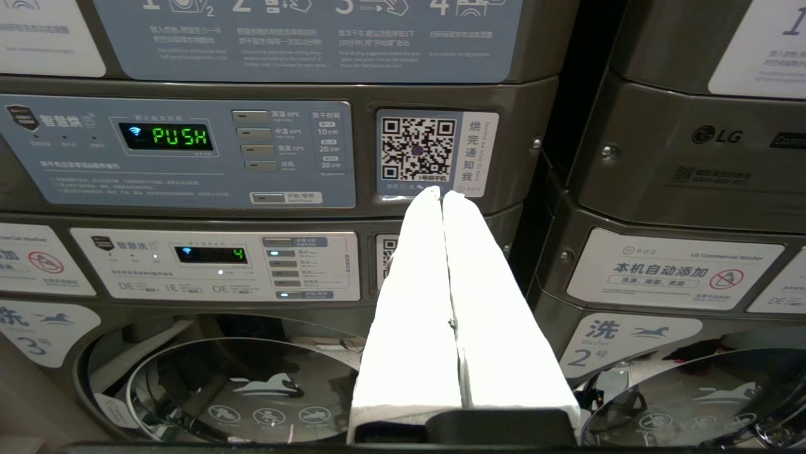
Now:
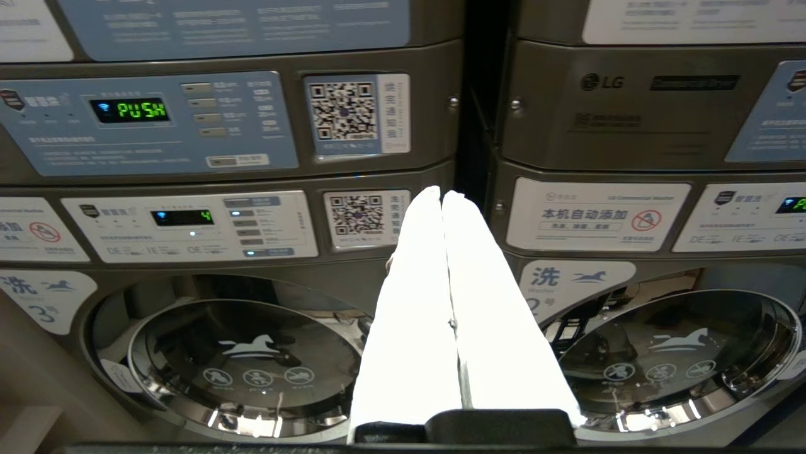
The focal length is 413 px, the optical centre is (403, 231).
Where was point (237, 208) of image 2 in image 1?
[276, 248]
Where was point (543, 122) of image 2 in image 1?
[638, 173]
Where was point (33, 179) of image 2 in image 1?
[39, 206]
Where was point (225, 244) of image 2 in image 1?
[257, 284]
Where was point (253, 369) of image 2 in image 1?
[265, 408]
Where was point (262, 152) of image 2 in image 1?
[316, 190]
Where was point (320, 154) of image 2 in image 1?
[382, 194]
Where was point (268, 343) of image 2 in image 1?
[285, 382]
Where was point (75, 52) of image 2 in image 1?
[109, 67]
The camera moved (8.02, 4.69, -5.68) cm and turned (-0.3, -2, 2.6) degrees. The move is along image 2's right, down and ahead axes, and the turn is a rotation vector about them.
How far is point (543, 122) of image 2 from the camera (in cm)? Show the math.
Match in image 1: (638, 173)
Lens distortion: small
Without the rotation = (638, 173) rotated by (0.3, 2, -2.6) degrees = (655, 158)
Parallax in x = 655 - 543 = 112 px
Pixels from centre = 655 - 403 = 252 px
Depth = (focal length * move right - pixels from centre * move ahead) / parallax = (413 * 8.02 - 252 * (-5.68)) / 112 = (3312.26 - (-1431.36)) / 112 = 4743.62 / 112 = 42.4 cm
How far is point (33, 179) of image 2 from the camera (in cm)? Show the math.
Match in image 1: (39, 206)
Lens distortion: small
Without the rotation = (39, 206) rotated by (0.3, 2, -2.6) degrees = (63, 220)
Parallax in y = 220 - 179 = 41 px
Pixels from centre = 220 - 231 = -11 px
Depth = (focal length * move down - pixels from centre * move ahead) / parallax = (413 * 4.69 - (-11) * (-5.68)) / 41 = (1936.97 - 62.48) / 41 = 1874.49 / 41 = 45.7 cm
